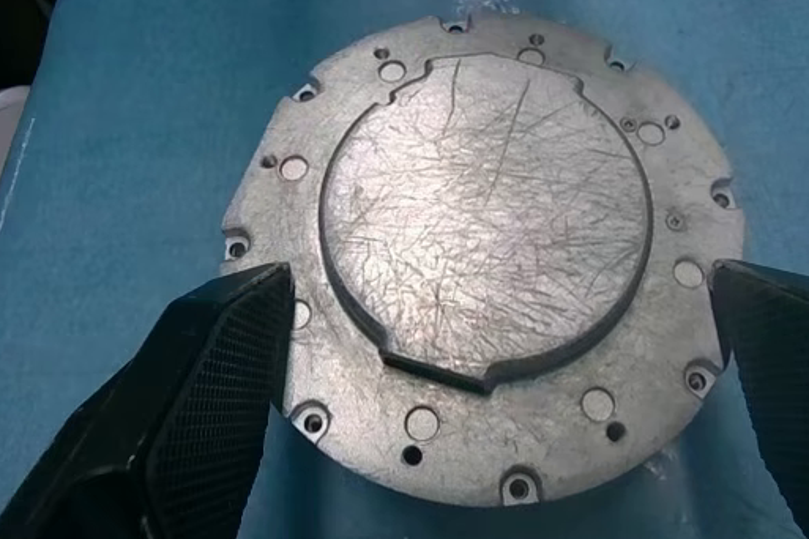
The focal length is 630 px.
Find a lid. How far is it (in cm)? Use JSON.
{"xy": [480, 241], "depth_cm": 10.0}
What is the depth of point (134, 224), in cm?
16.1
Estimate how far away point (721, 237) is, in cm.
10.4
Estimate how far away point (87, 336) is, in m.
0.148
